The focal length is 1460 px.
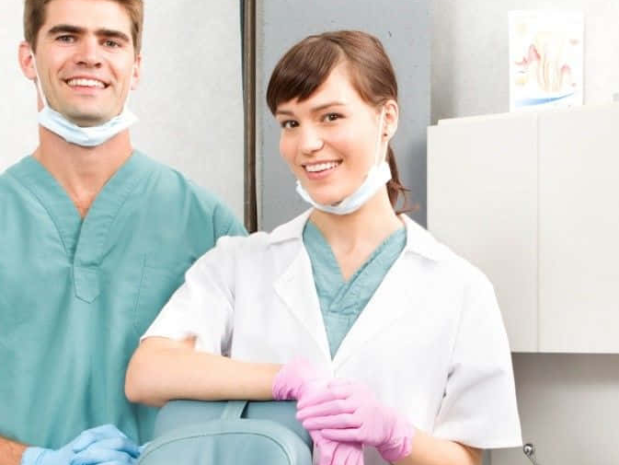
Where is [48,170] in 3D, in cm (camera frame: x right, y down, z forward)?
(-46, -11, 265)

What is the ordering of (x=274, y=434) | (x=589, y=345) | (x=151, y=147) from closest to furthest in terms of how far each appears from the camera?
(x=274, y=434)
(x=589, y=345)
(x=151, y=147)

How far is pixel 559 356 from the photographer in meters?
4.11

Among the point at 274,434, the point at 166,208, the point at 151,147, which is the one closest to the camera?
the point at 274,434

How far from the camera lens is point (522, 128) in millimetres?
3840

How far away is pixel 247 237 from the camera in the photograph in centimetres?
269

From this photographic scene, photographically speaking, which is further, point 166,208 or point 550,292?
point 550,292

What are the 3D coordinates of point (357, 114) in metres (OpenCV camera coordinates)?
(0.09, -0.21, 2.59)

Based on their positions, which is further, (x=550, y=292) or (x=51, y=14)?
(x=550, y=292)

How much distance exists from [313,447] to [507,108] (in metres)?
2.19

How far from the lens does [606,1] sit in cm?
411

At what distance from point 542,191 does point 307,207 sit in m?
0.65

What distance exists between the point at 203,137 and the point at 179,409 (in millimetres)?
2182

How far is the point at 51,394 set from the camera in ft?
8.33

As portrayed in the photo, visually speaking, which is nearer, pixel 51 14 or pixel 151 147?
pixel 51 14

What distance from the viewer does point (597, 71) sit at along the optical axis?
13.3ft

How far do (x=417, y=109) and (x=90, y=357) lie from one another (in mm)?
1810

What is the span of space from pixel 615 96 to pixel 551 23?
365 millimetres

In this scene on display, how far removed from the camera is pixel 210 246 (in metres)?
2.76

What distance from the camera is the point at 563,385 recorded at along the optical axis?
4091mm

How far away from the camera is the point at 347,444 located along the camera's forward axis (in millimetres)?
2324

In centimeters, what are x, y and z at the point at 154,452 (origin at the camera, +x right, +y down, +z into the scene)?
(-24, 34, 229)

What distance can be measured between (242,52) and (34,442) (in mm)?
2009
